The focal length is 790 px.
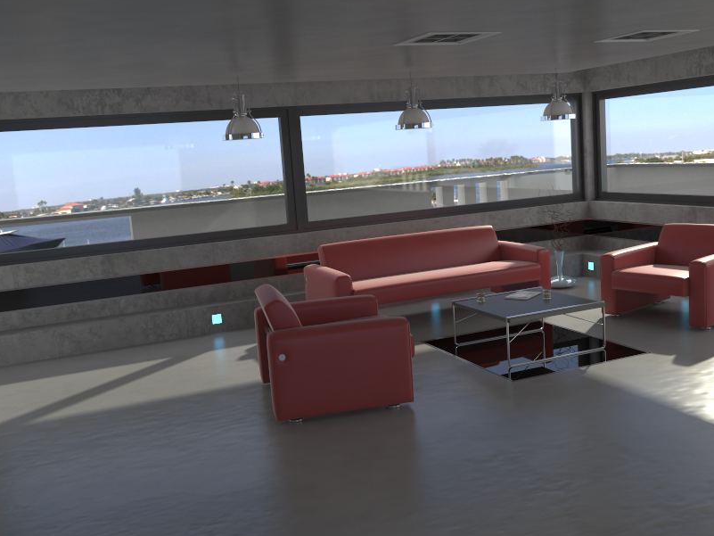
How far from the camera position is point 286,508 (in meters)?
4.35

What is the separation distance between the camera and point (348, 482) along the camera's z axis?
4.62 m

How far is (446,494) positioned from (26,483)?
8.61ft

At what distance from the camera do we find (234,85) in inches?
352

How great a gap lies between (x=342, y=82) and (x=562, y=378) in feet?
15.6

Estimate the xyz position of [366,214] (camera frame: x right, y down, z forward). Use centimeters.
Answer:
(12, -67, 989)

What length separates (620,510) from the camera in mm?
4037

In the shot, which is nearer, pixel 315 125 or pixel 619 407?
pixel 619 407

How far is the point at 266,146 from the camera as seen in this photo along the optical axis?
30.5ft

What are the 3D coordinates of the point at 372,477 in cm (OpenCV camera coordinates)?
(9, 123, 467)

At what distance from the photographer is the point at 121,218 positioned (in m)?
8.78

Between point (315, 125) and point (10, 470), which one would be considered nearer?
point (10, 470)

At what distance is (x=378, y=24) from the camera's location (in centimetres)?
469

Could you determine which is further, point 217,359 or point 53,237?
point 53,237

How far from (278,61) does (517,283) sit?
3.87 m

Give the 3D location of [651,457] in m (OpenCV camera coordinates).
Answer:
(1.74, 1.12, 4.66)

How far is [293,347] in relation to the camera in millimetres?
5587

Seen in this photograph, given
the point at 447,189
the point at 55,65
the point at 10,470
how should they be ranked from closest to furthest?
the point at 10,470
the point at 55,65
the point at 447,189

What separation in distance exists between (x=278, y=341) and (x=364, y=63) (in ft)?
8.81

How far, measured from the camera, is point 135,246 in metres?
8.81

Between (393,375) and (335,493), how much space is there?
142 cm

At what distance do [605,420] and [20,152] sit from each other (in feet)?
21.0

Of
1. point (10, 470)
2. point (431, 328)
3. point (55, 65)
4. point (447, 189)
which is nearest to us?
point (10, 470)
